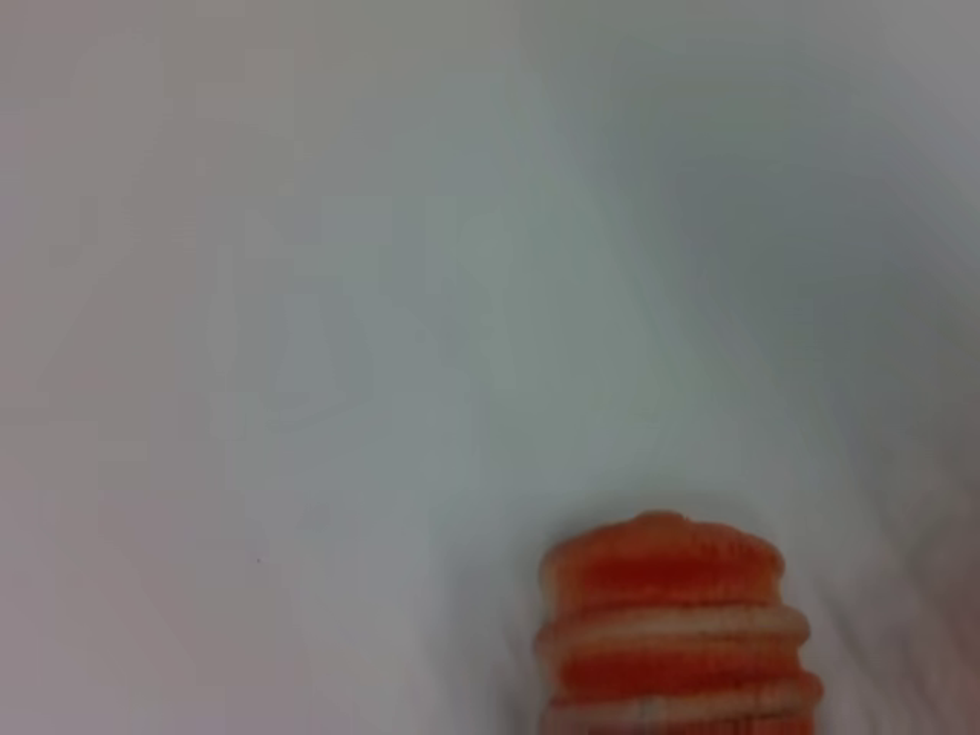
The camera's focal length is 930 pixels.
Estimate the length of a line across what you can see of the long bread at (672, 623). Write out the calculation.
Real span ~ 5.9 cm
Edge pixels: (544, 623), (807, 623)
Span in the image = 807 - 544 = 263 px
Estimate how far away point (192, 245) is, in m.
0.246
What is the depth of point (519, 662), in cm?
22.3
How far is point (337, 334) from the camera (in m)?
0.245
